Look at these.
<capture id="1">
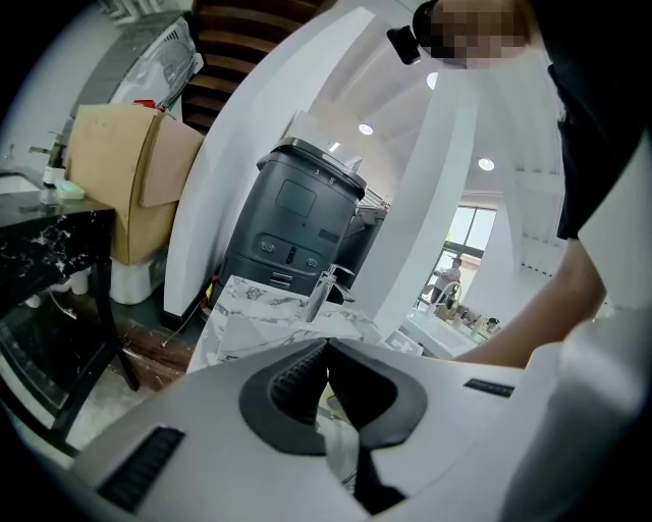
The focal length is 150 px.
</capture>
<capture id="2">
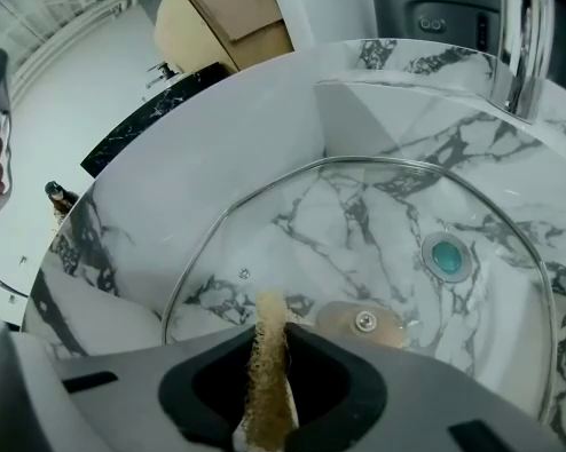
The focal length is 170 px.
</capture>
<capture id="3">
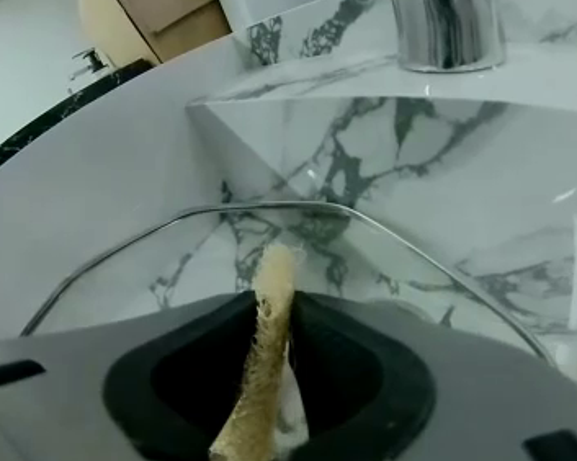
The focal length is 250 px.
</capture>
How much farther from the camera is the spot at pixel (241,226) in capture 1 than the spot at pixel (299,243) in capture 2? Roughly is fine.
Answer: 44cm.
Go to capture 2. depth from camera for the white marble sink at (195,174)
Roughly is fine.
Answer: About 14cm.
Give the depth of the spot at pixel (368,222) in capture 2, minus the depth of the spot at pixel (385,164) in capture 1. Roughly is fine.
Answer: -436cm.
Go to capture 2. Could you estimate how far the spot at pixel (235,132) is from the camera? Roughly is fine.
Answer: About 15cm.
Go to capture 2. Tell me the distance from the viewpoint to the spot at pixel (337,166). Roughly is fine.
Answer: About 25cm.
